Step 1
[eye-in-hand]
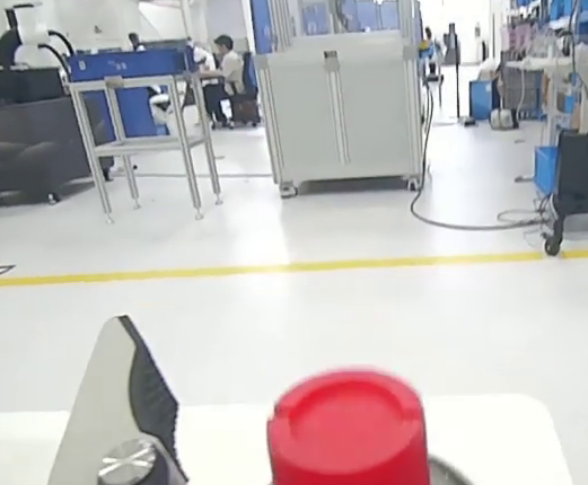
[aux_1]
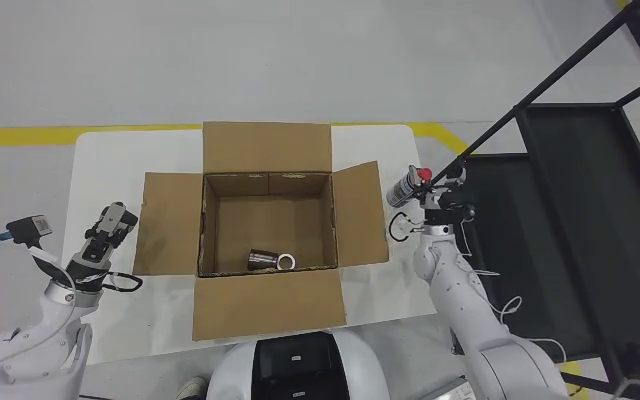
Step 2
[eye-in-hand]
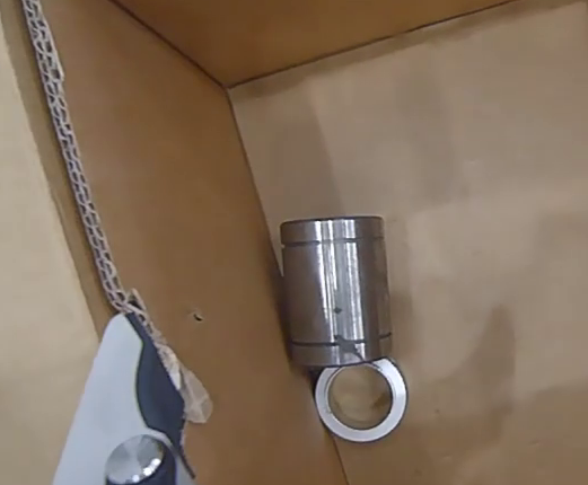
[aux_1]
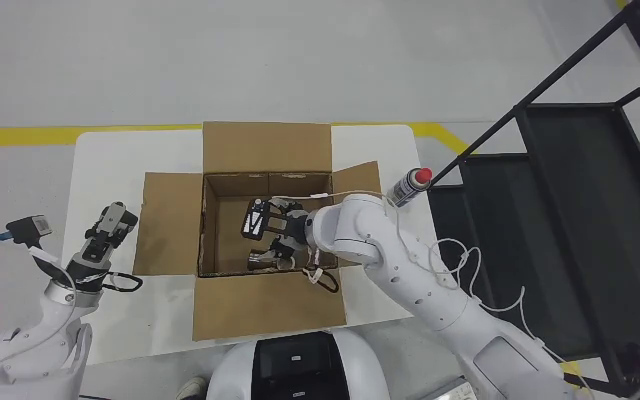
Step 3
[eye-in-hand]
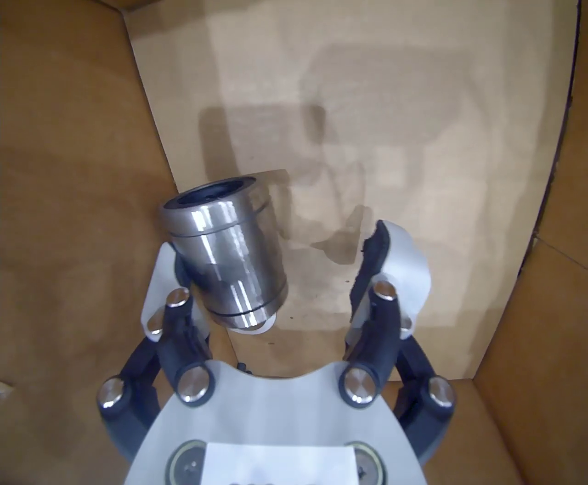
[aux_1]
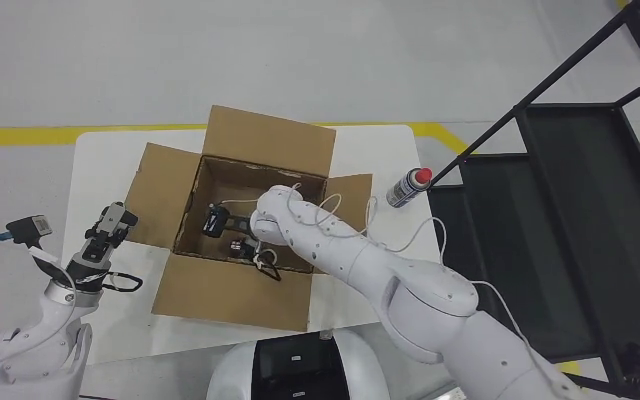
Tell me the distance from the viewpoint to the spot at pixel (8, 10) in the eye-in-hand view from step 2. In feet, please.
0.6 feet.
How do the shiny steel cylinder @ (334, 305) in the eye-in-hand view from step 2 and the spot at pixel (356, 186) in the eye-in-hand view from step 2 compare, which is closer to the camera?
The shiny steel cylinder @ (334, 305) in the eye-in-hand view from step 2.
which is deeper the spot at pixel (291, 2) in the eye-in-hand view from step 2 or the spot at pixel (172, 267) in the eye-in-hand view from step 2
The spot at pixel (291, 2) in the eye-in-hand view from step 2.
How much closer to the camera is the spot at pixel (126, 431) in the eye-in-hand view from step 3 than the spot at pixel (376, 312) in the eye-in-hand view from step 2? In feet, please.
0.7 feet.
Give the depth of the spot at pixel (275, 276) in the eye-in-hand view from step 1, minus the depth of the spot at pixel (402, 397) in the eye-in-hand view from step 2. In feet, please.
6.8 feet.
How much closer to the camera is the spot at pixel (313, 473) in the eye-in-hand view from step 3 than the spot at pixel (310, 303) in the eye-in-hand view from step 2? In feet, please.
0.7 feet.
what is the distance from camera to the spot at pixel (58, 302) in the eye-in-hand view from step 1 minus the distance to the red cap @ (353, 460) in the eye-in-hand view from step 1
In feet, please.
7.7 feet.
